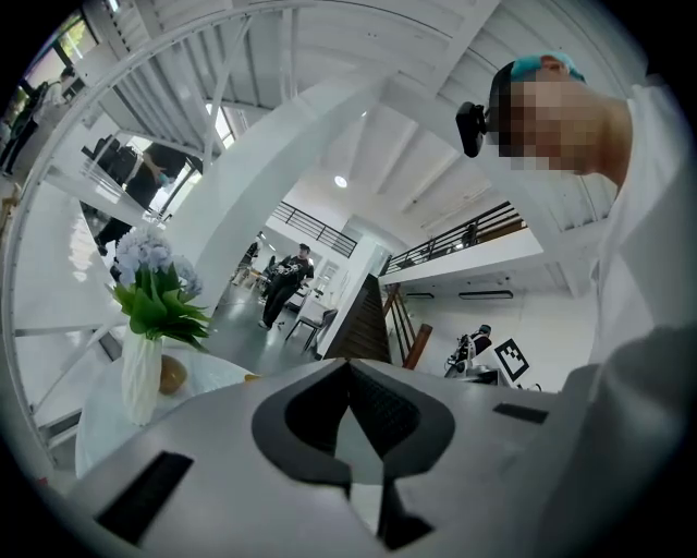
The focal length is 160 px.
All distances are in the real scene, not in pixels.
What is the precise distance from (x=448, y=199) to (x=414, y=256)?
269.5cm

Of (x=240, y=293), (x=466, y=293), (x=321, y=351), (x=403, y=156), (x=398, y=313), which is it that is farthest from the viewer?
(x=403, y=156)

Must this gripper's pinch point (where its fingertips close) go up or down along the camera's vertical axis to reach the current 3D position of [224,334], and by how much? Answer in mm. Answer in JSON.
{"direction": "down", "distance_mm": 559}

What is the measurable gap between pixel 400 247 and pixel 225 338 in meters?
6.385

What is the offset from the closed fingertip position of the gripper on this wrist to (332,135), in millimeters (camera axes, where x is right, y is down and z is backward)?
(-90, -827, -611)

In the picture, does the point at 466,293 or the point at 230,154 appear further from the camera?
the point at 466,293

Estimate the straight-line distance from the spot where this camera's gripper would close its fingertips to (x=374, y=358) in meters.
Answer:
3.126

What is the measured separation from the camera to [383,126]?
3861 mm

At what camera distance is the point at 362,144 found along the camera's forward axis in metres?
4.691

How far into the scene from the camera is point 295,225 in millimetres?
6043

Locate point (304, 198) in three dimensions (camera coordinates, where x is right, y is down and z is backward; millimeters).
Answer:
(-1736, -3212, -6088)

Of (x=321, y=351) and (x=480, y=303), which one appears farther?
(x=480, y=303)

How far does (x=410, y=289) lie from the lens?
507.9 cm

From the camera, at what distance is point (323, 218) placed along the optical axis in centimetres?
619.1

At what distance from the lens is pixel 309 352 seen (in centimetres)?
248.6

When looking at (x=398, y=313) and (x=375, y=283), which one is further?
(x=375, y=283)

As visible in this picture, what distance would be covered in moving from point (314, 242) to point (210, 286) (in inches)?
224.63

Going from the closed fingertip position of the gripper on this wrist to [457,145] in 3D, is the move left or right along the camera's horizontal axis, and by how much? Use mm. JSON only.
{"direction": "right", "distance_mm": 888}

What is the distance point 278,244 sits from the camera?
5.888m

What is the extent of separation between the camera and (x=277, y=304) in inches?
100.48

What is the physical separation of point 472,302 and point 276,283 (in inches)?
156.37

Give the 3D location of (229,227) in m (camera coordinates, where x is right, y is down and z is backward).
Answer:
(-0.393, -0.173, -0.465)

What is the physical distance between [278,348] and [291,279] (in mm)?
1112

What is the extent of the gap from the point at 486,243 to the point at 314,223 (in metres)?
5.508

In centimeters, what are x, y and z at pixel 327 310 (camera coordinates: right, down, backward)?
(-37.9, 56.7, -297.7)

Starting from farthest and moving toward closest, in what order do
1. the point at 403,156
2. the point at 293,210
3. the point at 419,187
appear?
the point at 293,210
the point at 419,187
the point at 403,156

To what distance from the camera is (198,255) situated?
1.298 feet
